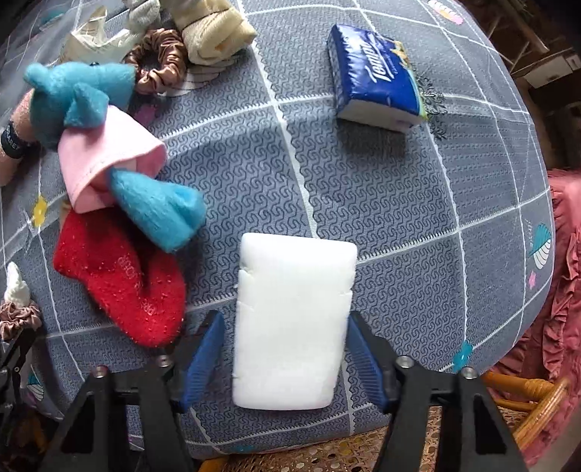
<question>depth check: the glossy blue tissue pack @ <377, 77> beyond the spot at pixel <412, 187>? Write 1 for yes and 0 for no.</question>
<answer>0</answer>
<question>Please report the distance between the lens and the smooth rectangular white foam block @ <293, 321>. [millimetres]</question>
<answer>106 mm.</answer>
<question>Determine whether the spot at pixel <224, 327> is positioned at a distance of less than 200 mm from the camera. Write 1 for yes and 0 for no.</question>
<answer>1</answer>
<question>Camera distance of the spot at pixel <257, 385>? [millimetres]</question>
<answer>102 mm.</answer>
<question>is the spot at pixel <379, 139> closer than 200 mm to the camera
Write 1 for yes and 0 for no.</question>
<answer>1</answer>
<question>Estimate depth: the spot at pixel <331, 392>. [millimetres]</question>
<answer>108 mm.</answer>
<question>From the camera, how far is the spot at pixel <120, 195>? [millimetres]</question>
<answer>79 mm.</answer>
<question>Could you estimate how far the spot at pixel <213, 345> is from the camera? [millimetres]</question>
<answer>95 mm.</answer>
